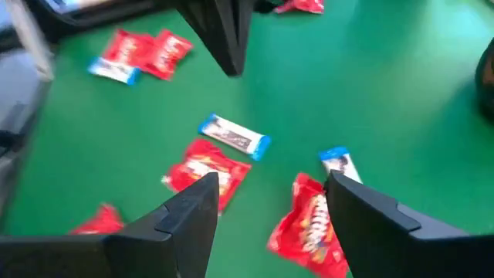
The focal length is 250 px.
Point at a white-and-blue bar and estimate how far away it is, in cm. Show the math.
Pixel: (234, 135)
Endpoints: (229, 145), (239, 125)
Size in the image = √((239 − 229)² + (145 − 125)²) = 22 px
True size ≈ 2.9 cm
Depth = focal length × true size / size in the image = 250 × 2.9 / 22 = 33.0 cm
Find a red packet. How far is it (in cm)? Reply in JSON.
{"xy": [309, 230], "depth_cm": 23.5}
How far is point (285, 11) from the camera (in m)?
0.434
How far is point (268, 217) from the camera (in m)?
0.261
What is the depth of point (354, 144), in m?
0.289
